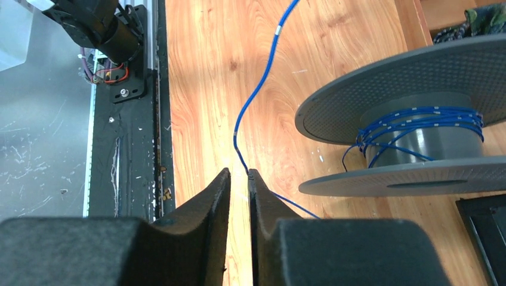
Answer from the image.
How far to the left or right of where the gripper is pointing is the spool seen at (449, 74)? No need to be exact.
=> Right 13 cm.
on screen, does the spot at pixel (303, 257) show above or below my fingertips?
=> Below.
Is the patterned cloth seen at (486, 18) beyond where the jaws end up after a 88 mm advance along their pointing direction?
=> Yes.
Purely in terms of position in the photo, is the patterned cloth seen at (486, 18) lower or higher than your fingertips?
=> Higher.
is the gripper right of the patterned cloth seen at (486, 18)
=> No.
